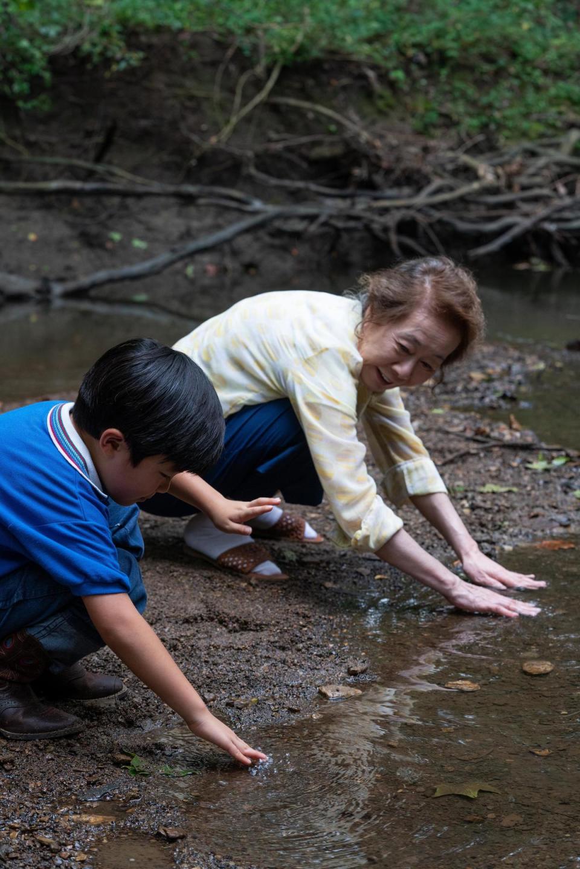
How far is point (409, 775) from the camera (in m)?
1.79
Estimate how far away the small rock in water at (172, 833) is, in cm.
157.9
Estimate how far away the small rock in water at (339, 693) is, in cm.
215.8
